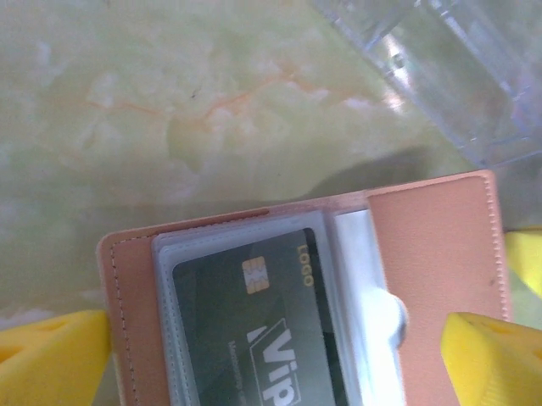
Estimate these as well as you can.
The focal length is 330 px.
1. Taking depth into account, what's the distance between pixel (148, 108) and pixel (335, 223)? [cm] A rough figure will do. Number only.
8
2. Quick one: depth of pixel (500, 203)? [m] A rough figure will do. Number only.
0.19
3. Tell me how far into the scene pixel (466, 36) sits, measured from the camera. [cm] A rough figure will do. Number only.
20
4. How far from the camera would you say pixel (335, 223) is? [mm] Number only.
120
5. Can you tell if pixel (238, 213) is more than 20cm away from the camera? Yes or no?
no
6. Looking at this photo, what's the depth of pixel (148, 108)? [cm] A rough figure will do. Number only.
12
